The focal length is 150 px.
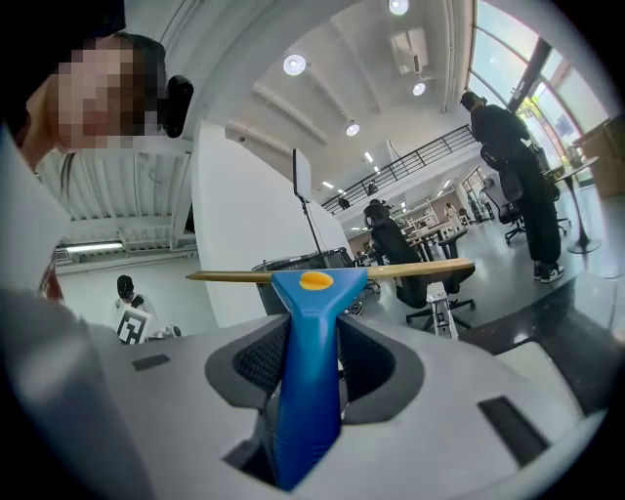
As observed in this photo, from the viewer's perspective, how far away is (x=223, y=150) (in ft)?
3.344

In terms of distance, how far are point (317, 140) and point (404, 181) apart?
436.2 centimetres

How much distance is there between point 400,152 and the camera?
194.29 inches

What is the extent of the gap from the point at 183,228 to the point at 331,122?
6.742 meters

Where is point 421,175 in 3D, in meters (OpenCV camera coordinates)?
(3.976, -2.590, 4.458)

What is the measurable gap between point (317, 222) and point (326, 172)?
4866 millimetres

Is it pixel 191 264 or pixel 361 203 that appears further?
pixel 361 203

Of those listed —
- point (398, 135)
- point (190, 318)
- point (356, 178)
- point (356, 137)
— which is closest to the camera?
point (190, 318)

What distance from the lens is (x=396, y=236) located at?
35.11 inches

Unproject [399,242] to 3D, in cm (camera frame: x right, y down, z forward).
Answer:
(56.5, -1.6, 89.1)

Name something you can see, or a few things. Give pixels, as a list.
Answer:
- handle (308, 390)

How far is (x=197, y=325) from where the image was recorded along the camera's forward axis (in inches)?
113.13

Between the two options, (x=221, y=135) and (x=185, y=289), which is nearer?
(x=221, y=135)

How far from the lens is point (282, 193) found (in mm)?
3059

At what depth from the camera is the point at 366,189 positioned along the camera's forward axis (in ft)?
21.101

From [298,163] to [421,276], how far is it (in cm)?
122.7

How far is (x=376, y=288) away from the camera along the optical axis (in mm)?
2977

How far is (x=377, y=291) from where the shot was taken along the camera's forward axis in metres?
2.757
